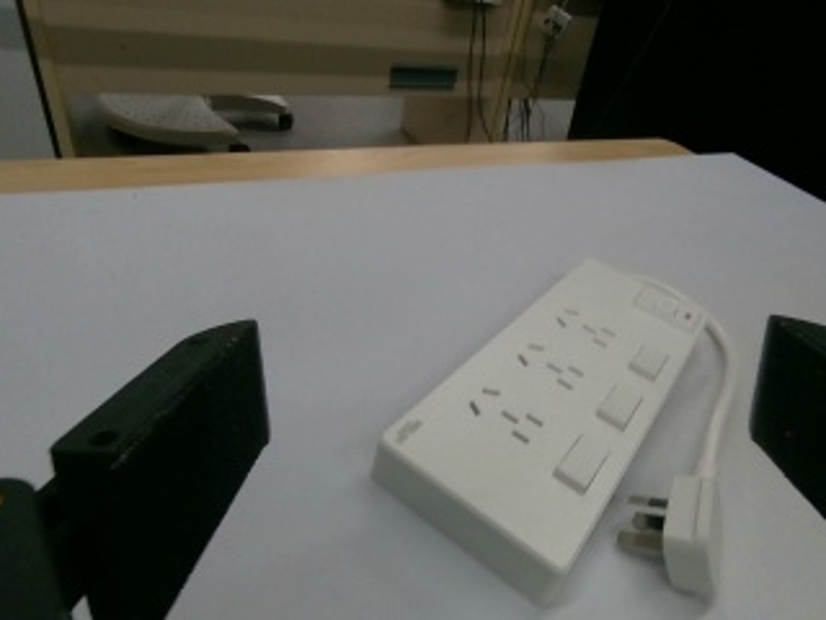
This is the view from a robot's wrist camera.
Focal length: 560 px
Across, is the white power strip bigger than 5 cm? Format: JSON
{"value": true}

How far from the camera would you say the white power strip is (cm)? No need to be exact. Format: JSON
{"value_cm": 23}

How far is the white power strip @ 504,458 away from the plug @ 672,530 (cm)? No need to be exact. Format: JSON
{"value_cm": 7}

